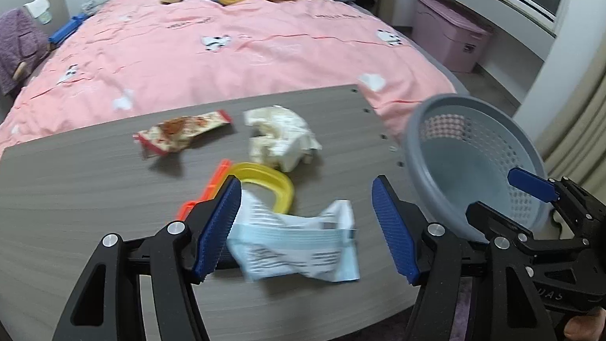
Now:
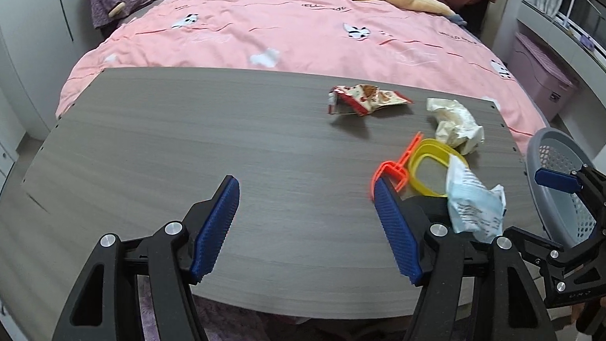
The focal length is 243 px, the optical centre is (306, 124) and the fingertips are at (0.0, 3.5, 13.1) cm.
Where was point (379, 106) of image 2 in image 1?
[192, 136]
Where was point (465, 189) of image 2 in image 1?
[253, 231]
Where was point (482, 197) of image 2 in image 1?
[280, 237]
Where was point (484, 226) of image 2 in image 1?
[297, 267]
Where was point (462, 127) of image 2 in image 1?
[280, 139]
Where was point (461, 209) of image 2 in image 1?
[254, 254]
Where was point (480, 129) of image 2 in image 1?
[300, 137]
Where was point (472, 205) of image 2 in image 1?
[267, 248]
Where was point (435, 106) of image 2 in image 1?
[251, 120]
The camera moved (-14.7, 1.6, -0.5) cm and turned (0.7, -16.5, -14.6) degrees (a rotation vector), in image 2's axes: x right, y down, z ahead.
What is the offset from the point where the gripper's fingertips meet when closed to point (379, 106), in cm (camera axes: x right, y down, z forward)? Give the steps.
Same point in image 1: (192, 136)
Lens distortion: too large to triangulate
Estimated depth ~ 29.4 cm
Right of the camera ~ 9.2 cm
Down from the camera ~ -2.3 cm
Offset = (right, down, depth) - fingertips = (9.2, -2.3, 29.4) - (0.0, 3.5, 13.1) = (9.2, -5.8, 16.3) cm
Is that point where the fingertips would close? no
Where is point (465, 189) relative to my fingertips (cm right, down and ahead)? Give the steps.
Same point in image 1: (253, 231)
Lens distortion: too large to triangulate
Estimated depth ~ 17.0 cm
Right of the camera ~ 13.7 cm
Down from the camera ~ 5.5 cm
Offset = (right, down, depth) - fingertips = (13.7, 5.5, 17.0) - (0.0, 3.5, 13.1) = (13.7, 2.0, 3.9) cm
Is that point where the fingertips would close? no
